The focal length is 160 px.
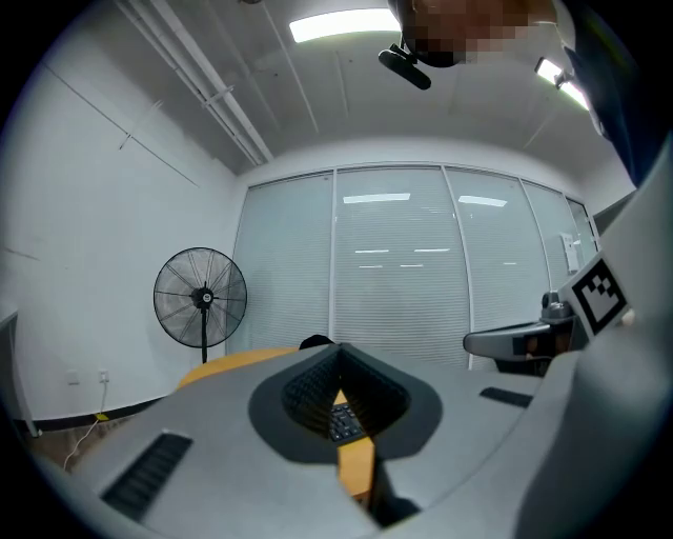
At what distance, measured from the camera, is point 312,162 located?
61.09 inches

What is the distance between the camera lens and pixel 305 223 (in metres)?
1.408

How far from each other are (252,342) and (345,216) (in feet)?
4.600

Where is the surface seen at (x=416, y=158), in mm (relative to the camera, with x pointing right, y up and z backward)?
(806, 1134, -1326)

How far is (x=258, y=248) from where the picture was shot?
4.741 feet

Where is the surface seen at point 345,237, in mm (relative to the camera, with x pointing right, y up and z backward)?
(62, 266, -1305)

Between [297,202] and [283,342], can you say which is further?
[297,202]

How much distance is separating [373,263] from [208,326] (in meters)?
1.419

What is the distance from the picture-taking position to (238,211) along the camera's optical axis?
159.7 centimetres

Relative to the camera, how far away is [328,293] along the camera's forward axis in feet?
4.036

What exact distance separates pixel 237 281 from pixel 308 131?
6.831ft

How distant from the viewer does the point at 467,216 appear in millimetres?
1124

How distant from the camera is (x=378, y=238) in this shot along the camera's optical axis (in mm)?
1251

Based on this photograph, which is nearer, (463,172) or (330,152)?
(463,172)

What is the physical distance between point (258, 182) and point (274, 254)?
0.999 m

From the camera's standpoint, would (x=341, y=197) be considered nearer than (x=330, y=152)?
Yes

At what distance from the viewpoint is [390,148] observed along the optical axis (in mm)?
1409

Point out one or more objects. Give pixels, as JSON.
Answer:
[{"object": "long white ceiling strip lamp", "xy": [344, 23]}]
